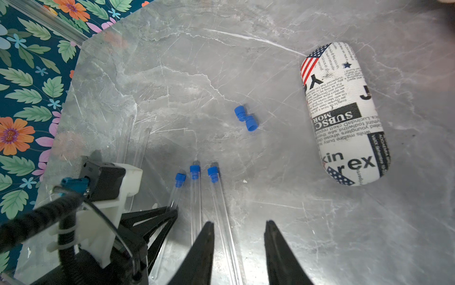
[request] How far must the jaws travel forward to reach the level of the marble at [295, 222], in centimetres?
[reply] 6.9 centimeters
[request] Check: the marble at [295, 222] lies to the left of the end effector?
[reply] Nope
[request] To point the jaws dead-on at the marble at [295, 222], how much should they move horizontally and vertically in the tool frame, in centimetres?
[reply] 7.3 centimeters to the right, 8.2 centimeters down
